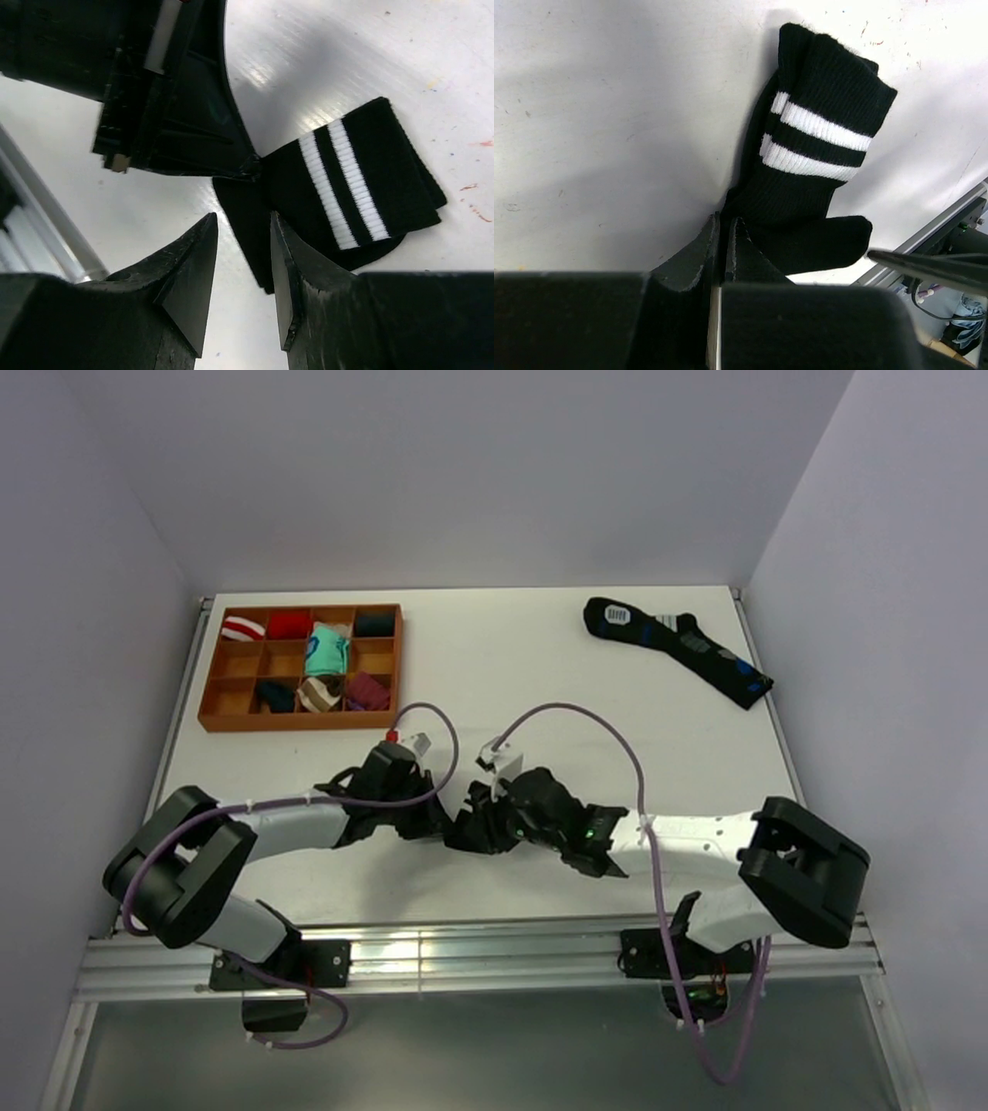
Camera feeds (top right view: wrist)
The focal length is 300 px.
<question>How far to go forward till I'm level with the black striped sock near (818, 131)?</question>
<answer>3 cm</answer>
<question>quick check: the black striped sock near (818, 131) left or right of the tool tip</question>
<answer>right</answer>
